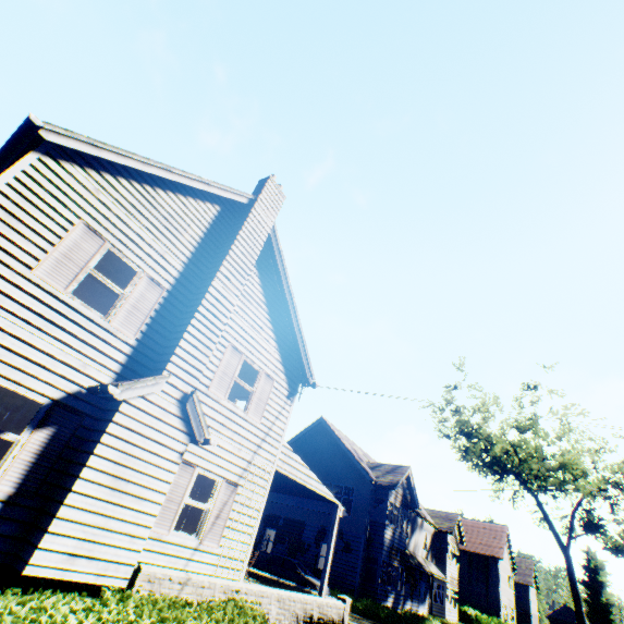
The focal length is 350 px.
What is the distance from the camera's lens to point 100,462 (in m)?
6.85

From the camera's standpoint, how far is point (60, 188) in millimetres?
7521

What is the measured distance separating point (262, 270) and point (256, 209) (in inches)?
83.7

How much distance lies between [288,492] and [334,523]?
2570 millimetres

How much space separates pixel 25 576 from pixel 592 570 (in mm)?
71588

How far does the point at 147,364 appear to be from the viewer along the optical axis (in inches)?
337

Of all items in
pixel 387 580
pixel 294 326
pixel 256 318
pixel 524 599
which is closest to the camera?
pixel 256 318

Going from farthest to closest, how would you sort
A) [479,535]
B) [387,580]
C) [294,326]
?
[479,535] > [387,580] > [294,326]

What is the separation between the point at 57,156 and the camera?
7.57 meters

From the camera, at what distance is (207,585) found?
8827 mm

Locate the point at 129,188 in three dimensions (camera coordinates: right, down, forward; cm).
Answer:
(-462, -309, 882)

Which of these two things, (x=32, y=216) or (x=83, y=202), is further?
(x=83, y=202)

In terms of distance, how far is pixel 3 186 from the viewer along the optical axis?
6.71 meters

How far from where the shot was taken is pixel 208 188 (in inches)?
413

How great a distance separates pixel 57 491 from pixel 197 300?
16.9ft

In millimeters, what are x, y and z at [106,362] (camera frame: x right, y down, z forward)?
(-4603, 1126, 7777)

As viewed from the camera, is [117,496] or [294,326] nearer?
[117,496]

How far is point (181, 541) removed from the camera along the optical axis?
8.62 metres

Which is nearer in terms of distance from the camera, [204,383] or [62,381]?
[62,381]

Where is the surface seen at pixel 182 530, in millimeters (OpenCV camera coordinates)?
(-3364, 5681, 8968)

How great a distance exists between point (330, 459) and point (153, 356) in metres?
22.1

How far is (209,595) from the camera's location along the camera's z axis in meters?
8.84

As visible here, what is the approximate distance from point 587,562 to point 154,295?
2870 inches
